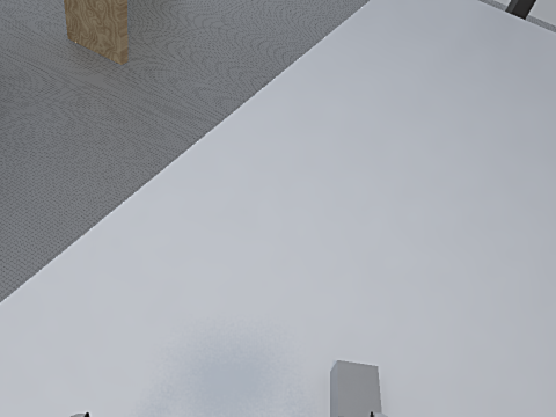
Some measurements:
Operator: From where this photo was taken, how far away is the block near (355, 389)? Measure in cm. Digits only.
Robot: 35.7
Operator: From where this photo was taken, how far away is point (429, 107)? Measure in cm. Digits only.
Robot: 74.5
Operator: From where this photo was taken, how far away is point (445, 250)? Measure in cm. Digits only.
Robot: 51.7
